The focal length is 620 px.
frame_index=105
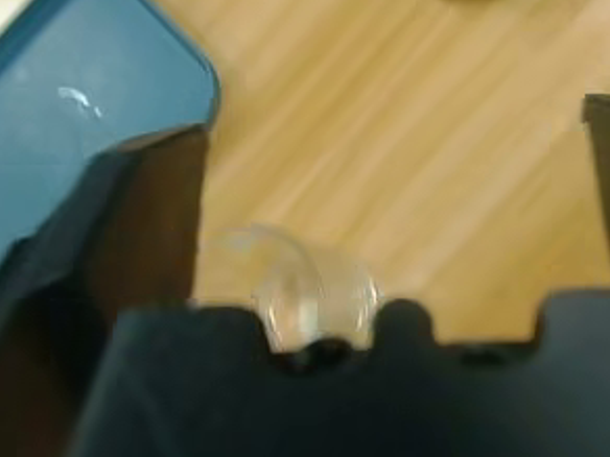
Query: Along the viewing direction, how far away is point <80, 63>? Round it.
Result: around 43cm
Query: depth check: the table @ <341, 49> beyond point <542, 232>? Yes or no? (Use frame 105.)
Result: yes
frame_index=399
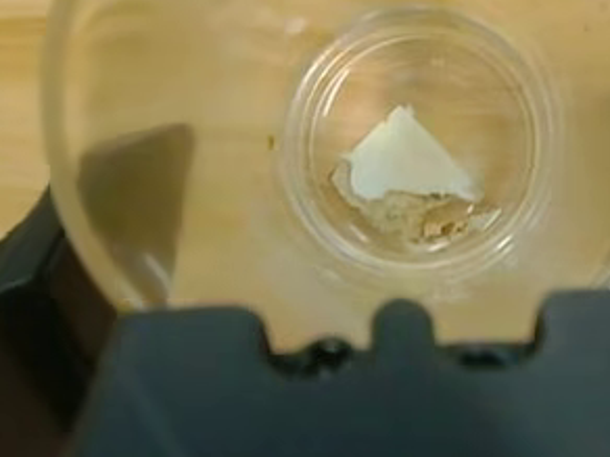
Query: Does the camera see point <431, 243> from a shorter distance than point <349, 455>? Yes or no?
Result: no
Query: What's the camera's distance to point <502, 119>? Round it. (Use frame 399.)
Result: around 14cm
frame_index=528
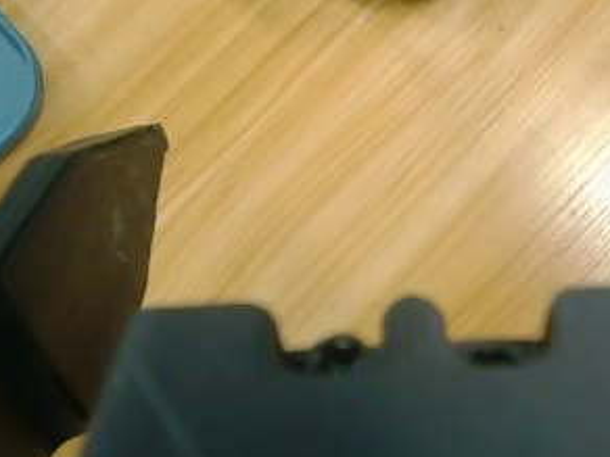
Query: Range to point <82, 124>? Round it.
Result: around 29cm
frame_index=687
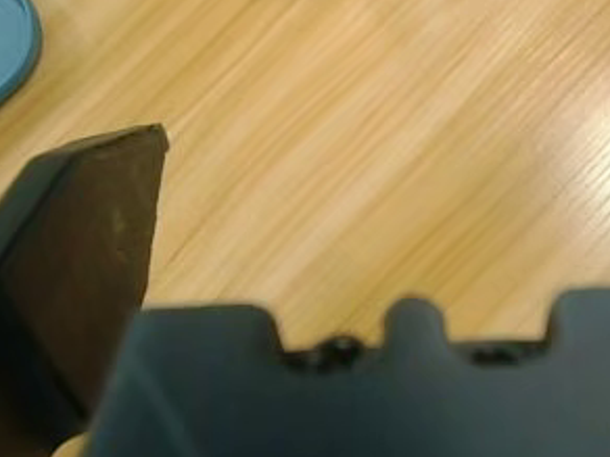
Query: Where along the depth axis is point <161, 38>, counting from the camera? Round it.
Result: around 31cm
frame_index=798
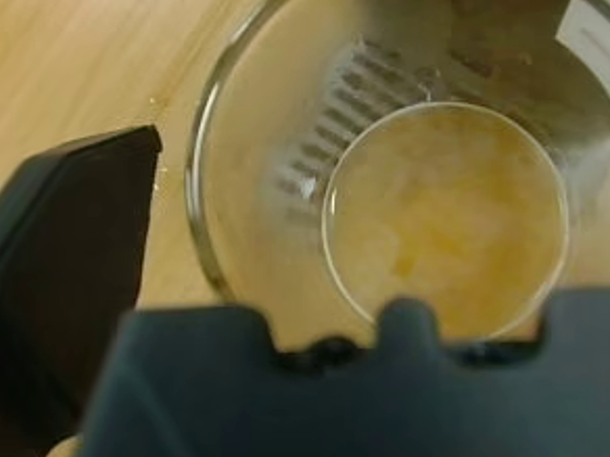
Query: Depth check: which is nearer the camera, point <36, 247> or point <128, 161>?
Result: point <36, 247>
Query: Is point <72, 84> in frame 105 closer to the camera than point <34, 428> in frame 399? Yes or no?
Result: no
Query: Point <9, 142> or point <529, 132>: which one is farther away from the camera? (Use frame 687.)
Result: point <9, 142>
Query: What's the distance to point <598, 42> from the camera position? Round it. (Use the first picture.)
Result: around 29cm
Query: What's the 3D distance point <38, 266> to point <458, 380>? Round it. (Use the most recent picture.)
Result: around 6cm
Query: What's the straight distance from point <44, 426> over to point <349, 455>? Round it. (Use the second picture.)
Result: around 6cm
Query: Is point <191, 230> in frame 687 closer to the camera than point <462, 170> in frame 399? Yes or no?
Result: no
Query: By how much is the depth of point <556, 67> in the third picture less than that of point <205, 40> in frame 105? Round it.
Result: 13cm
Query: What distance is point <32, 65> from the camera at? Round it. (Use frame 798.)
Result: around 23cm
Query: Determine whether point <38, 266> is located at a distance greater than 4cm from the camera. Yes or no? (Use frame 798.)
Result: yes
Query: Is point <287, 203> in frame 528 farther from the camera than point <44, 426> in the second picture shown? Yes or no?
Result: yes
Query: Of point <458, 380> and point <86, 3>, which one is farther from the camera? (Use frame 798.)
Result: point <86, 3>
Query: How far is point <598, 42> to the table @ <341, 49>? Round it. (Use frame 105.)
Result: around 14cm
